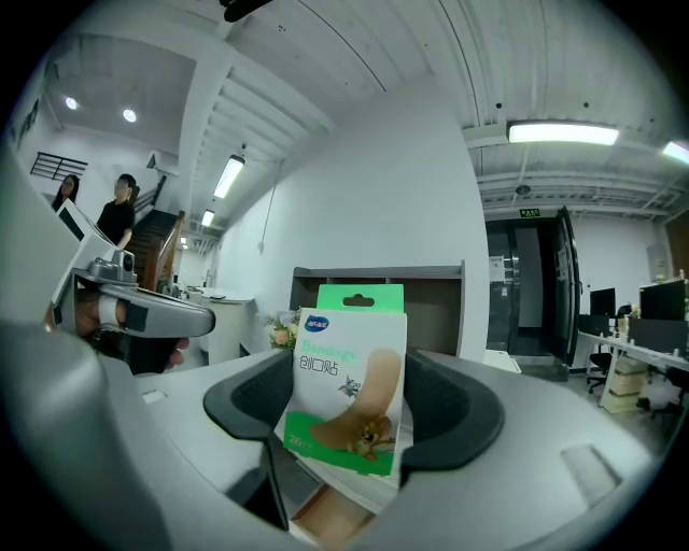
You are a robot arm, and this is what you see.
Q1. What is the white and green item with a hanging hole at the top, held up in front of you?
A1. A box of adhesive bandages

Q2. I need to know: is the point at (x=493, y=274) nearer the camera than the point at (x=339, y=365) is? (Y/N)
A2. N

Q3. Which sits in front relative to the camera, the point at (x=298, y=198) or the point at (x=382, y=222)?
A3. The point at (x=382, y=222)

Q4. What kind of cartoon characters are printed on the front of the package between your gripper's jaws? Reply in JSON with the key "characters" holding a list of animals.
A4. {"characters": ["cat", "mouse"]}

Q5. Of the point at (x=476, y=347) and the point at (x=259, y=312), is the latter farther from the camera? (Y/N)
A5. Y

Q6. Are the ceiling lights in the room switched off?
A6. No, the ceiling lights are on.

Q7. Depth-wise, the point at (x=223, y=301) or the plaster box at (x=348, y=386): which comes first?
A7. The plaster box at (x=348, y=386)

